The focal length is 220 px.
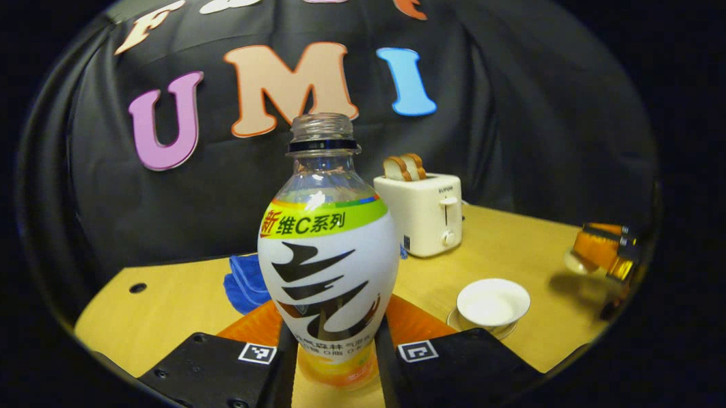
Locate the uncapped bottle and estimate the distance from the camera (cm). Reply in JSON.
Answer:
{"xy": [327, 265], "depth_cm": 6.4}

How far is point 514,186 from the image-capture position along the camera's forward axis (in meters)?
0.861

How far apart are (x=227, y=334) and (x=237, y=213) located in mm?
555

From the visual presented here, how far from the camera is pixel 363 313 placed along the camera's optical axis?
76mm

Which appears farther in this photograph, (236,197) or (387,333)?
(236,197)

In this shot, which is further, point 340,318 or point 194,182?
point 194,182

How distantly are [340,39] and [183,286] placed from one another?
2.965 feet

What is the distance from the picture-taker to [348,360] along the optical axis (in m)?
0.092

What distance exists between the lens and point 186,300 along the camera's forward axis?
0.875ft

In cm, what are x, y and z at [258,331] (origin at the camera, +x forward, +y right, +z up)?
(7.9, -4.7, -7.0)

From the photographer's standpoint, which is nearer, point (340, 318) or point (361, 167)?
point (340, 318)

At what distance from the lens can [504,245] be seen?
16.14 inches

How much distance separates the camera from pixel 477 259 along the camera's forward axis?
1.251 feet

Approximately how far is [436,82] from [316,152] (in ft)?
2.736

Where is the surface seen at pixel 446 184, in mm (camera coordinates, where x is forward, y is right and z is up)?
(398, 160, 40)

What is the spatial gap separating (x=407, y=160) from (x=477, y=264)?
0.289 m

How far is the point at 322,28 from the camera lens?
493mm

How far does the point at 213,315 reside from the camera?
0.243 meters
